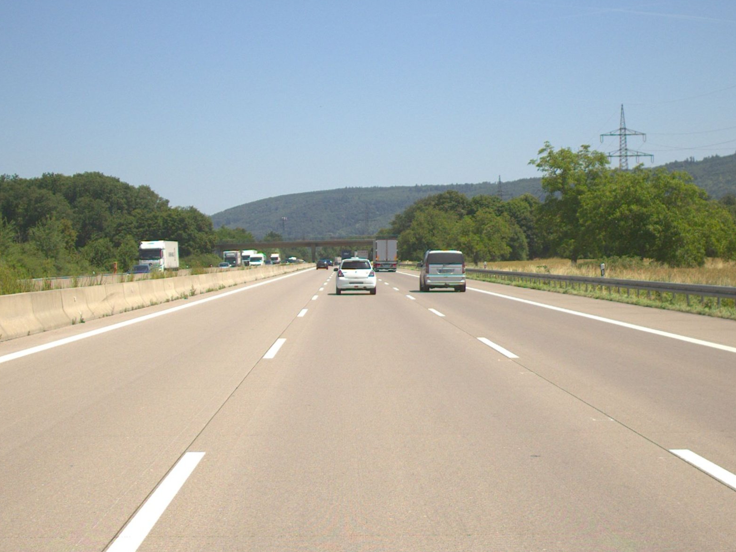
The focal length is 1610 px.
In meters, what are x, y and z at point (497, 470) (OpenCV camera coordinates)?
(0.93, 1.38, 11.47)

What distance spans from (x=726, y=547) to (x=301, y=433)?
19.9 feet

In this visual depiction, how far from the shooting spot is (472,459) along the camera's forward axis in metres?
12.2

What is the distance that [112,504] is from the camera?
32.9ft

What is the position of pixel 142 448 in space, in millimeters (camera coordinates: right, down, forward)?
(-1814, 1377, 12959)

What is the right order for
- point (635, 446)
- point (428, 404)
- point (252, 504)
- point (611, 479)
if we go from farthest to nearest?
point (428, 404) → point (635, 446) → point (611, 479) → point (252, 504)

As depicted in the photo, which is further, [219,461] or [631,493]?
[219,461]

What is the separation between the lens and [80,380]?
65.3 ft

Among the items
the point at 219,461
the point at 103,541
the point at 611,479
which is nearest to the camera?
the point at 103,541

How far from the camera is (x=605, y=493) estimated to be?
406 inches

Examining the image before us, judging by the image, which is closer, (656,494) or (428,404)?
(656,494)

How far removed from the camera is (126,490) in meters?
10.5

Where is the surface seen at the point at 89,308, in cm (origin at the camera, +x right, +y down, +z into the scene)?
(-664, 77, 3848)

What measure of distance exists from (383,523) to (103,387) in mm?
10263

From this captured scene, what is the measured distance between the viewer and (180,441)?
1334 cm

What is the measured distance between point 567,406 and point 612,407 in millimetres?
488

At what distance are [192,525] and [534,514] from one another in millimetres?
2028

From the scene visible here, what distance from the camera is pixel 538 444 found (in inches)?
512

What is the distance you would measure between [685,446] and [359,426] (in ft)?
10.1

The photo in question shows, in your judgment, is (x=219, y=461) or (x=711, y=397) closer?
(x=219, y=461)

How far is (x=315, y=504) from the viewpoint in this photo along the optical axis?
997cm

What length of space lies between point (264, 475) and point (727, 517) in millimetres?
3378

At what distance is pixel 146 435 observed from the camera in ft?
45.2
